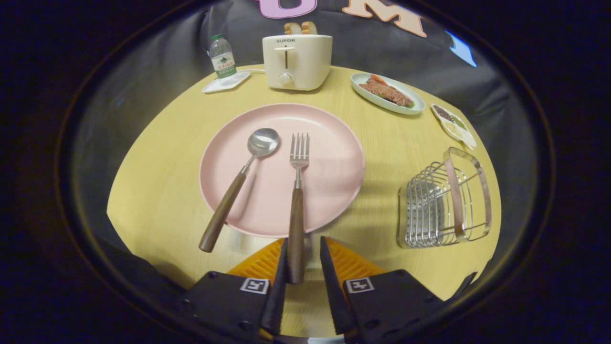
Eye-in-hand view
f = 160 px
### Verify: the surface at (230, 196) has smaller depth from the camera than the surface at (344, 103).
yes

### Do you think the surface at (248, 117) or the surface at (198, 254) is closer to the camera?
the surface at (198, 254)

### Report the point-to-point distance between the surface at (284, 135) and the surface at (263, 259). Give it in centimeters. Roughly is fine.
approximately 20 cm

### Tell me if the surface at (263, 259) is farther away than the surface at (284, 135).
no

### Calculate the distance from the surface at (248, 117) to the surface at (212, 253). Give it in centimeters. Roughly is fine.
approximately 23 cm

